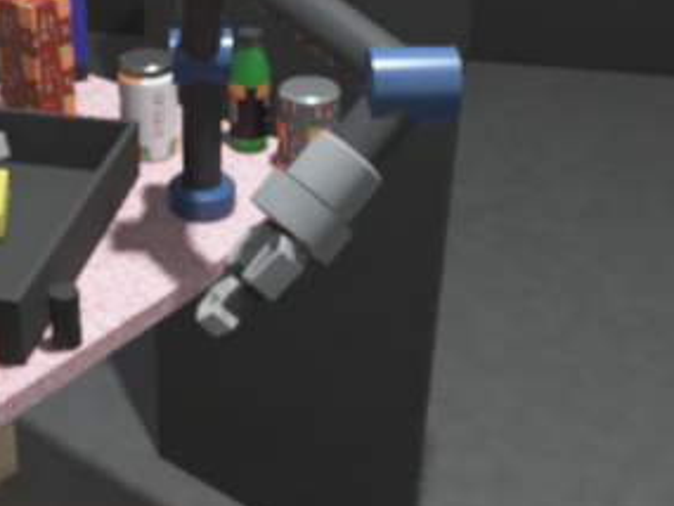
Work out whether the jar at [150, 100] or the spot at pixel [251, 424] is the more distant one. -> the spot at pixel [251, 424]
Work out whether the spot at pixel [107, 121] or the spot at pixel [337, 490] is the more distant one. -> the spot at pixel [337, 490]
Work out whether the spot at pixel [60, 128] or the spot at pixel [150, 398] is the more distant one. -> the spot at pixel [150, 398]
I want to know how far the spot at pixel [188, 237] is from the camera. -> 4.3 ft
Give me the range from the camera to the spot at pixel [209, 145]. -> 4.3 ft
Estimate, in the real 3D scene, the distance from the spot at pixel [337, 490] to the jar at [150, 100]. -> 3.1 ft
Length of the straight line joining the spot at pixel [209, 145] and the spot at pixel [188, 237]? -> 0.4 ft
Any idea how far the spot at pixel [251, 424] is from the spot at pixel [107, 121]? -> 3.0 ft
